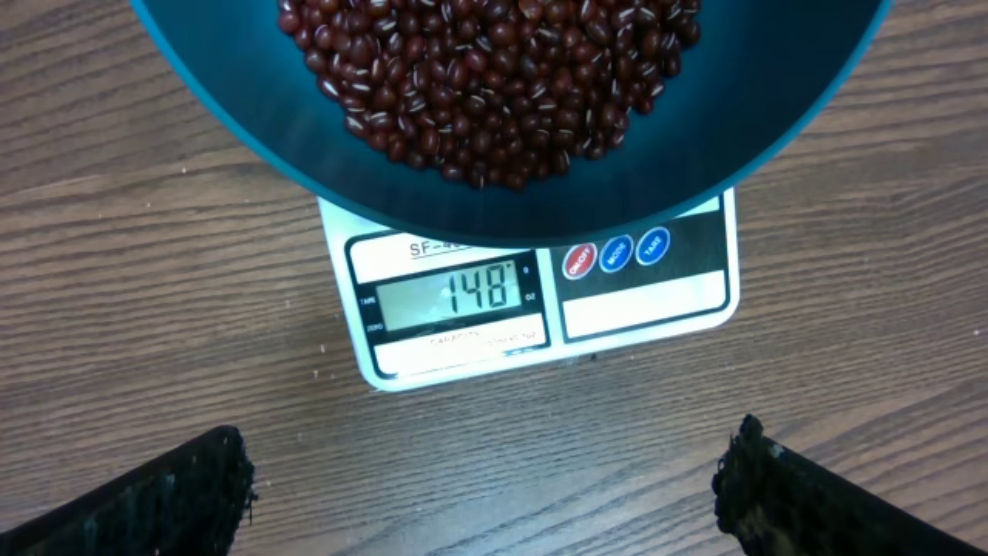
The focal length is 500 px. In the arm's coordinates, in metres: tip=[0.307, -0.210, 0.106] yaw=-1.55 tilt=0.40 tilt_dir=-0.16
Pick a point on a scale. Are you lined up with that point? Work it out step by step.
Scale: pixel (460, 311)
Where the gripper would land: (473, 349)
Error right in the image ≈ -0.005 m
Error up in the image ≈ 0.015 m
Image right, in the arm's axes = (cos(yaw), sin(yaw)) = (cos(-1.55), sin(-1.55)) = (0.021, -1.000)
Image up, in the arm's axes = (-sin(yaw), cos(yaw)) = (1.000, 0.021)
Move = error right × image right + error up × image up = -0.005 × (0.021, -1.000) + 0.015 × (1.000, 0.021) = (0.015, 0.005) m
New position = tip + move = (0.307, -0.210) + (0.015, 0.005) = (0.322, -0.205) m
Distance to move = √(0.015² + 0.005²) = 0.016 m
Lined up (within 0.02 m)? 0.016 < 0.02, so yes
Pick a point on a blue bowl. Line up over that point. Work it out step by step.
Blue bowl: pixel (774, 59)
Where the gripper would land: (473, 349)
Error right in the image ≈ 0.072 m
Error up in the image ≈ 0.088 m
Image right, in the arm's axes = (cos(yaw), sin(yaw)) = (cos(-1.55), sin(-1.55)) = (0.021, -1.000)
Image up, in the arm's axes = (-sin(yaw), cos(yaw)) = (1.000, 0.021)
Move = error right × image right + error up × image up = 0.072 × (0.021, -1.000) + 0.088 × (1.000, 0.021) = (0.090, -0.070) m
New position = tip + move = (0.307, -0.210) + (0.090, -0.070) = (0.397, -0.280) m
Distance to move = √(0.090² + (-0.070)²) = 0.114 m
Lined up before the move (within 0.02 m)? 0.114 ≥ 0.02, so no
